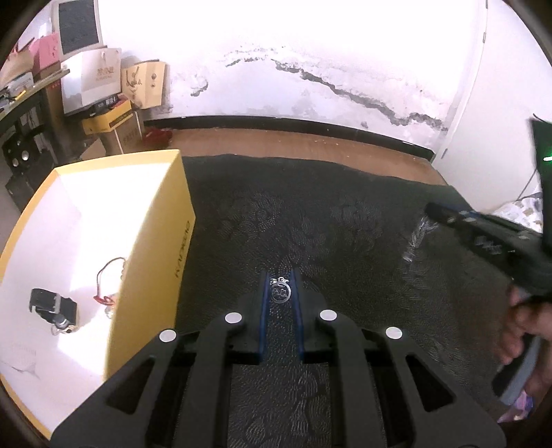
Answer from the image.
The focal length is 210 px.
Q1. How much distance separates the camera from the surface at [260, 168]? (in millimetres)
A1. 367 mm.

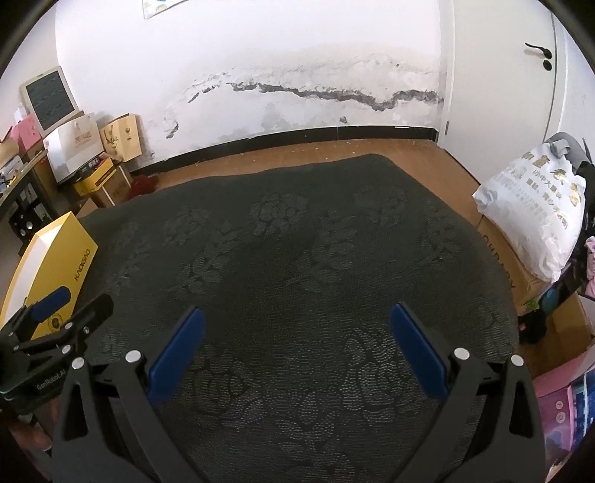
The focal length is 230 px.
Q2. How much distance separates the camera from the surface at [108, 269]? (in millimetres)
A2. 309 mm.

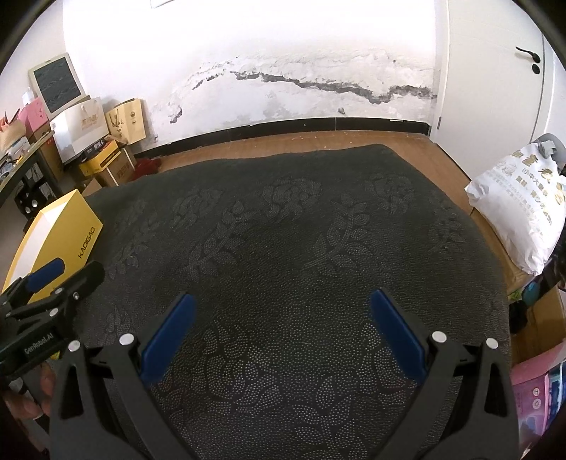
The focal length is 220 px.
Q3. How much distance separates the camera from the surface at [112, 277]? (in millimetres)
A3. 263 mm.

